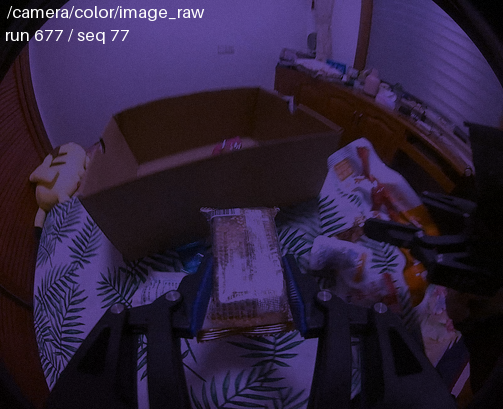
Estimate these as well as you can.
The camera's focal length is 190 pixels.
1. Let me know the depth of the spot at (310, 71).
132.1 centimeters
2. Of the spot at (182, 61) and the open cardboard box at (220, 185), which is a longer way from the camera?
The spot at (182, 61)
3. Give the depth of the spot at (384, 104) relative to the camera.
101.1 centimeters
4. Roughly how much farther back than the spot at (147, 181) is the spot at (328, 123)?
9.4 centimeters
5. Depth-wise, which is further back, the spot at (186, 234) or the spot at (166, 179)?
The spot at (186, 234)
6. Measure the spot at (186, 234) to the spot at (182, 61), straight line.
184.4 centimeters
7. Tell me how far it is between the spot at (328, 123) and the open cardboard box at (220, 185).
18.0 centimeters
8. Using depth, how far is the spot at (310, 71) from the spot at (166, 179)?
176.5 centimeters
